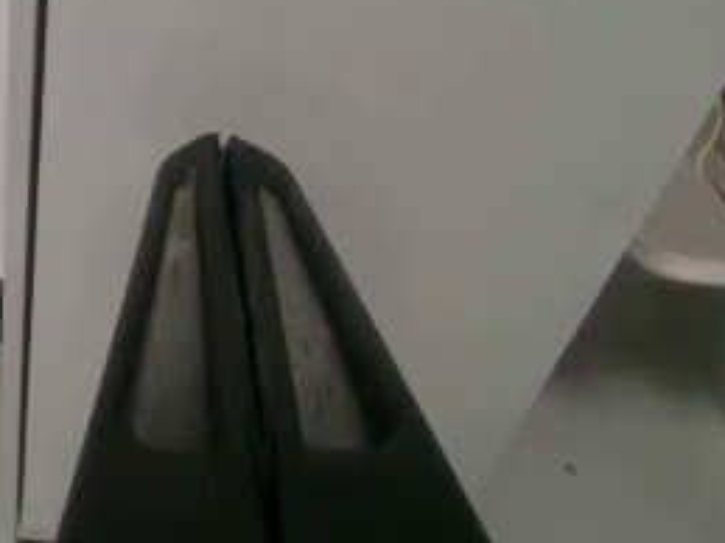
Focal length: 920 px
<question>If I'm looking through this camera, how far away is pixel x=398, y=113? Report lengths in metres.</question>
<answer>0.308 m</answer>
<question>Estimate the camera's range to pixel x=37, y=93. Report lengths in metres.</question>
<answer>0.272 m</answer>
<question>Estimate depth: pixel x=426, y=286. Report lengths in metres.</question>
<answer>0.368 m</answer>
<question>Tell me if pixel x=622, y=309 is nearer to the camera than 0.9 m.</question>
<answer>Yes</answer>
<question>Compute the depth of pixel x=709, y=474 in camera coordinates. Report lengths in metres.</question>
<answer>0.651 m</answer>
<question>What's the depth to pixel x=60, y=312? Report lengths in metres.</question>
<answer>0.340 m</answer>
<question>How far away from the viewer does pixel x=57, y=104 sit? Report lengths in metres.</question>
<answer>0.276 m</answer>
<question>Distance of pixel x=709, y=474 relative to pixel x=57, y=104? Report lengths in metres.</question>
<answer>0.517 m</answer>
